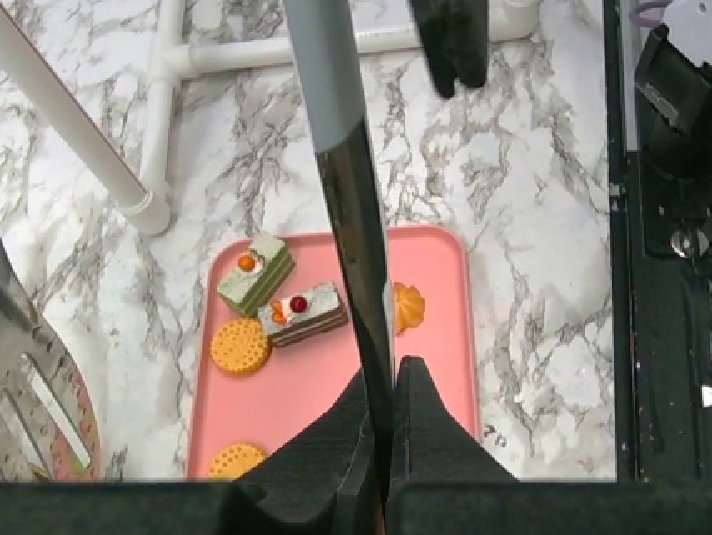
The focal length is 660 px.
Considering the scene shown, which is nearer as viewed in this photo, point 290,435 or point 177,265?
point 290,435

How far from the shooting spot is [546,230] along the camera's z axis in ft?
1.821

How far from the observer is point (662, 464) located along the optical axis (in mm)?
446

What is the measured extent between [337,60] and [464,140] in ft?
1.851

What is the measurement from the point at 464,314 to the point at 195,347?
226 mm

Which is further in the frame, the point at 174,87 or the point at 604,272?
the point at 174,87

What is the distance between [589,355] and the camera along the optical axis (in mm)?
496

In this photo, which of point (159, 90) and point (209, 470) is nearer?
point (209, 470)

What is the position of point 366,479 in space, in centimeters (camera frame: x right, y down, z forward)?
(0.1, 2.7, 8.1)

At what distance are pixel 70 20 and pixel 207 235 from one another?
365 mm

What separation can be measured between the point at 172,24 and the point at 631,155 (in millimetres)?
492

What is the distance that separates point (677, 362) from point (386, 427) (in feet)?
1.483

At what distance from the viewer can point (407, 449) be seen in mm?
90

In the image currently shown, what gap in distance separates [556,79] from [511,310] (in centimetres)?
25.6

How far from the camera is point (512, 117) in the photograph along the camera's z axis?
619mm

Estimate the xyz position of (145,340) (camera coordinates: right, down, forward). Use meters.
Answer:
(-0.176, 0.063, 0.572)

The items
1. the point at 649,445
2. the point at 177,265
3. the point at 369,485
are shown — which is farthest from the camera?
the point at 177,265

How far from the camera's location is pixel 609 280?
522mm

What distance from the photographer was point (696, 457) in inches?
17.47

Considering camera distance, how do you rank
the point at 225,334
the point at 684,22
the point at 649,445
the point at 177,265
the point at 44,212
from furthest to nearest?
the point at 44,212, the point at 177,265, the point at 225,334, the point at 649,445, the point at 684,22

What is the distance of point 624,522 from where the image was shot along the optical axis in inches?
1.22

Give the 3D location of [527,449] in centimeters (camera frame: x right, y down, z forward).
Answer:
(12.8, 13.5, 47.1)

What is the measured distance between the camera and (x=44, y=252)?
63.7 cm
